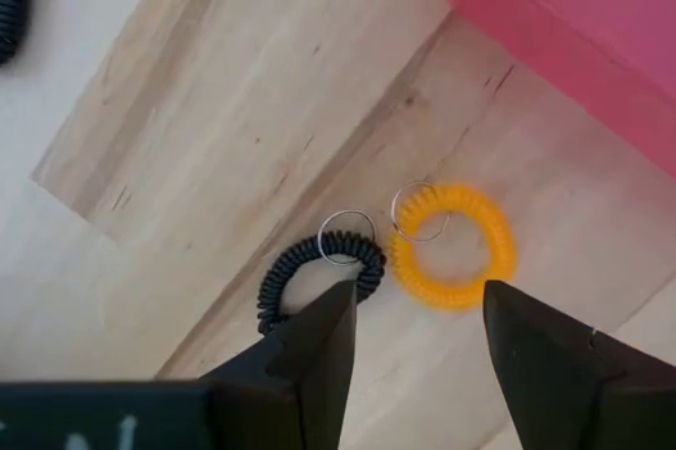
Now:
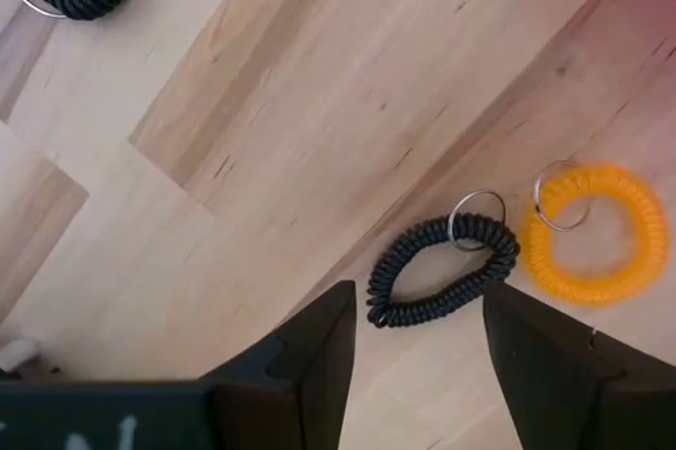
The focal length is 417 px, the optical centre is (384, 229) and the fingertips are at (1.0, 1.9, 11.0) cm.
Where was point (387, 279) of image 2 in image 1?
[273, 294]
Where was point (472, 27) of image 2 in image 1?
[328, 67]
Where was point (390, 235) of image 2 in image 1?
[275, 253]
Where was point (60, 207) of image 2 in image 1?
out of view
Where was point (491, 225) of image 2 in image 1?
[358, 240]
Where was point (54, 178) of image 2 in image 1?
out of view
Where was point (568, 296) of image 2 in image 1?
[438, 302]
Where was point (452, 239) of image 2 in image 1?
[323, 255]
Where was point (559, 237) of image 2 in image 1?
[419, 249]
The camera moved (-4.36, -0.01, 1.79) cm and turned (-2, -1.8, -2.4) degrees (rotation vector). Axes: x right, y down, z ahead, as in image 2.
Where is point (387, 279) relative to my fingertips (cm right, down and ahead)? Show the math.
In image 1: (273, 294)
Lens distortion: small
Corrected for the turn = (273, 294) rotated by (2, 1.8, 2.4) degrees = (285, 274)
Parallax in x = 285 - 387 = -102 px
Pixels from centre = 285 - 384 = -99 px
Depth = (focal length * move right - pixels from centre * move ahead) / parallax = (417 * (-4.36) - (-99) * 1.79) / (-102) = (-1818.12 - (-177.21)) / (-102) = -1640.91 / (-102) = 16.1 cm
Right of the camera = (x - centre x) * depth / focal length = (387 - 384) * 16.1 / 417 = 0.1 cm
Down from the camera = (y - centre y) * depth / focal length = (279 - 229) * 16.1 / 417 = 1.9 cm
From the fingertips = (right, down, depth) - fingertips = (0.1, 1.9, 16.1) - (1.0, 1.9, 11.0) = (-0.9, 0.0, 5.1) cm
If I closed now, would that point be between the fingertips? no
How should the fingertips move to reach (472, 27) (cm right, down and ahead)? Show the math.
In image 1: (328, 67)
Lens distortion: small
Corrected for the turn = (328, 67) rotated by (2, 1.8, 2.4) degrees = (348, 49)
Parallax in x = 348 - 472 = -124 px
Pixels from centre = 348 - 384 = -36 px
Depth = (focal length * move right - pixels from centre * move ahead) / parallax = (417 * (-4.36) - (-36) * 1.79) / (-124) = (-1818.12 - (-64.44)) / (-124) = -1753.68 / (-124) = 14.1 cm
Right of the camera = (x - centre x) * depth / focal length = (472 - 384) * 14.1 / 417 = 3.0 cm
Down from the camera = (y - centre y) * depth / focal length = (27 - 229) * 14.1 / 417 = -6.8 cm
From the fingertips = (right, down, depth) - fingertips = (3.0, -6.8, 14.1) - (1.0, 1.9, 11.0) = (2.0, -8.7, 3.1) cm
If I closed now, would that point be between the fingertips? no
